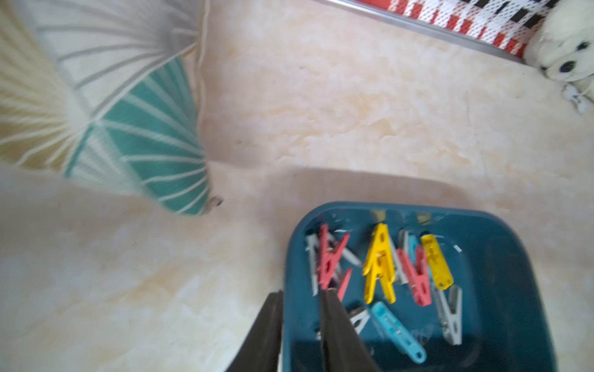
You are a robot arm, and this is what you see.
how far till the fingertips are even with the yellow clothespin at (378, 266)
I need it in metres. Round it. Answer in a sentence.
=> The yellow clothespin at (378, 266) lies ahead of the gripper tips, along the gripper axis, by 0.10m.
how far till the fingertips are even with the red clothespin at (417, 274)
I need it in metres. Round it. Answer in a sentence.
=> The red clothespin at (417, 274) lies ahead of the gripper tips, along the gripper axis, by 0.10m.
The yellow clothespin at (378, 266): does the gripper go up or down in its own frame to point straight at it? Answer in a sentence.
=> For pointing at the yellow clothespin at (378, 266), the required vertical shift in gripper coordinates is down.
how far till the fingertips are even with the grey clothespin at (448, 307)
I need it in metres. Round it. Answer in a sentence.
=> The grey clothespin at (448, 307) lies ahead of the gripper tips, along the gripper axis, by 0.09m.
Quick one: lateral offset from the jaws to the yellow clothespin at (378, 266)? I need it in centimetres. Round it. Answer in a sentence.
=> I need to move sideways to line up with the yellow clothespin at (378, 266), and the move is 8cm right.
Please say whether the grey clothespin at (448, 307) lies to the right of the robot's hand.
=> yep
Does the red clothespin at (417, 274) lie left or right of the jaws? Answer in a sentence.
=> Relative to the end effector, the red clothespin at (417, 274) falls on the right.
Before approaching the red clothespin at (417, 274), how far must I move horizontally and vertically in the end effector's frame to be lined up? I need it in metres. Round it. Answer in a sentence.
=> To center the red clothespin at (417, 274) on the tool axis, the gripper moves 0.13m right and 0.10m down.
